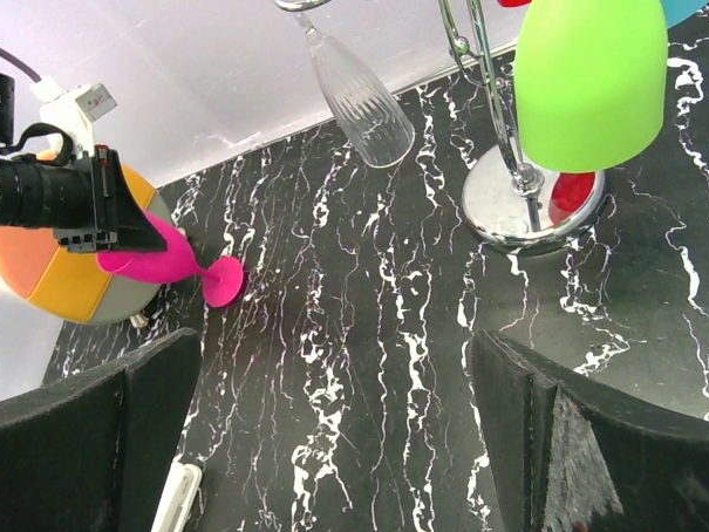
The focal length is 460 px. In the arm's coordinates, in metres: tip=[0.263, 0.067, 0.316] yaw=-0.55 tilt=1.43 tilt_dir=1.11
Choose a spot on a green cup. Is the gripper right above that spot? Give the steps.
Green cup: at (591, 55)
Spot straight below the gripper: (528, 464)
Error right in the picture ≈ 0.108 m
Error up in the picture ≈ 0.149 m
Picture right, in the arm's axes = (cos(yaw), sin(yaw)) = (cos(-0.55), sin(-0.55)) = (0.853, -0.523)
Picture up, in the arm's axes = (-sin(yaw), cos(yaw)) = (0.523, 0.853)
Move = error right × picture right + error up × picture up = 0.108 × (0.853, -0.523) + 0.149 × (0.523, 0.853) = (0.170, 0.071) m
Goal = tip + move = (0.263, 0.067) + (0.170, 0.071) = (0.433, 0.138) m
Distance to move = √(0.170² + 0.071²) = 0.184 m
Lined up (within 0.02 m)? 0.184 ≥ 0.02, so no
